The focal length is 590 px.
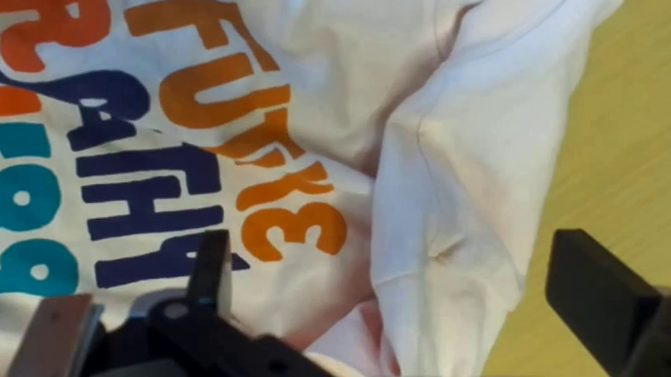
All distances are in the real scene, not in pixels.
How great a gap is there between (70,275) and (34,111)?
2.45 inches

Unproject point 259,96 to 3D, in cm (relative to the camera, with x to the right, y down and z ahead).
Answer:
(-2.6, -3.1, 19.6)

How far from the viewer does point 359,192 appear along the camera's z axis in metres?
0.232

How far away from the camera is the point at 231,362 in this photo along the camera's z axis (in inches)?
3.57

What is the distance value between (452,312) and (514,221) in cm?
4.5

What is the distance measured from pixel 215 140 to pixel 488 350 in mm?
151

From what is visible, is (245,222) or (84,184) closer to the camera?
(84,184)

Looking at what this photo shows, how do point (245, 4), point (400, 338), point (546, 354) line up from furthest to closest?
point (546, 354), point (400, 338), point (245, 4)

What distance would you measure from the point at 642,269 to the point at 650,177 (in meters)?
0.047

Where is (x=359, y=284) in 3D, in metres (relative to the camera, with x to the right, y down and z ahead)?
(0.010, 0.040, 0.248)

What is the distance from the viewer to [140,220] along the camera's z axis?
214mm

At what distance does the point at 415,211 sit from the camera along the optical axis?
0.217 m

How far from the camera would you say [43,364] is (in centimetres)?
9.4

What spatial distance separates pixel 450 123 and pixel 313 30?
0.062m

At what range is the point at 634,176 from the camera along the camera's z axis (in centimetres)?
27.2

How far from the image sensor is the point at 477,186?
23.8cm

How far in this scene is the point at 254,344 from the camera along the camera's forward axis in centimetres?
9.6

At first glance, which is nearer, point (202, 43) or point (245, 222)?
point (202, 43)

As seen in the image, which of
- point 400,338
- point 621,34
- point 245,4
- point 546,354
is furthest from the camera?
point 546,354

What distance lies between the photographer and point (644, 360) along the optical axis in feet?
0.318

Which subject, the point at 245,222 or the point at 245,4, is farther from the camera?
the point at 245,222

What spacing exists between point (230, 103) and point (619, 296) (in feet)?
0.402

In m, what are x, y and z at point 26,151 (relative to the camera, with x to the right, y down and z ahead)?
(-0.106, -0.013, 0.195)
